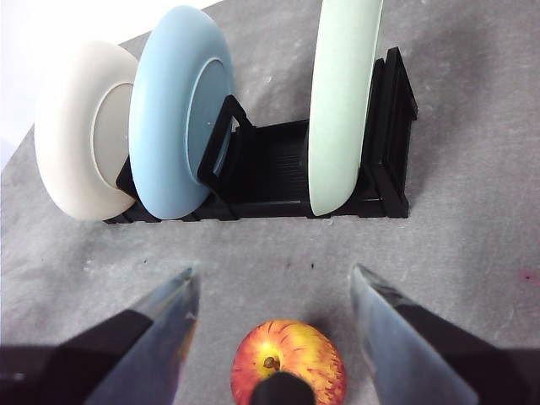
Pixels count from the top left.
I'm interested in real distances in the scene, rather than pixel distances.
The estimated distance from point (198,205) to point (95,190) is 105 mm.
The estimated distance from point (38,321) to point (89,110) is 296 mm.
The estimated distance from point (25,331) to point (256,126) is 395 mm.
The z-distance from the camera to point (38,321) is 487 mm.
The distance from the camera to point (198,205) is 391 mm.
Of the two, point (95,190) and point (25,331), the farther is point (25,331).
